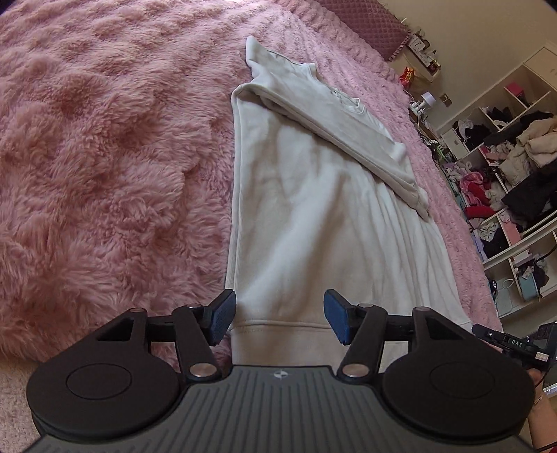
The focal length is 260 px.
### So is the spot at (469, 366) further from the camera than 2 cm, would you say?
Yep

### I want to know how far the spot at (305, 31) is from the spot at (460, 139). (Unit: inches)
Roughly 86.5 in.

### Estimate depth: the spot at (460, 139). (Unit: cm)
Roughly 218.5 cm.

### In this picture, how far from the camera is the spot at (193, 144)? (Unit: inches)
Approximately 8.3 in.

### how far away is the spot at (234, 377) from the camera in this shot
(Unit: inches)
I'd estimate 2.2 in.

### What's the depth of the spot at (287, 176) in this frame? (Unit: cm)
That's 25.9 cm.

